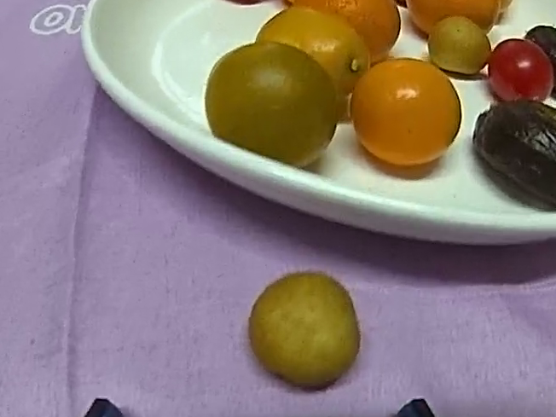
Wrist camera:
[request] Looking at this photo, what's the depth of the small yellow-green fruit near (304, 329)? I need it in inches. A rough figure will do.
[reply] 5in
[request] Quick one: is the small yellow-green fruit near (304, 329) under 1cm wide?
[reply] no
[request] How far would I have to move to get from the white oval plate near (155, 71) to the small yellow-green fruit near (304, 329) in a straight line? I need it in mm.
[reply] 130mm
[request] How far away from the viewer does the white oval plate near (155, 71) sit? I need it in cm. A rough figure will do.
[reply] 19cm
